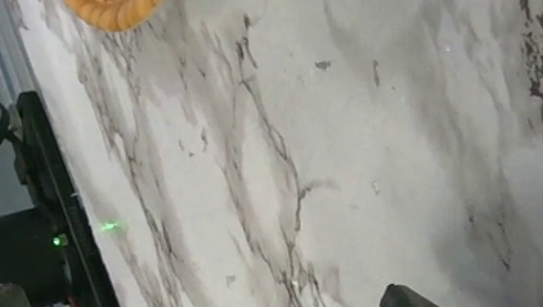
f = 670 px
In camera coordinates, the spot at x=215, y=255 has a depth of 0.255 m.
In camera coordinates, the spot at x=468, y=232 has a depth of 0.149 m.
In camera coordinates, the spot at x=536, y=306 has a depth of 0.138 m.
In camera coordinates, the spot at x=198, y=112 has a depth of 0.240 m.
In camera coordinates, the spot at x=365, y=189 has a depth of 0.174 m.
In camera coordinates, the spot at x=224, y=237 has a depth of 0.245 m.
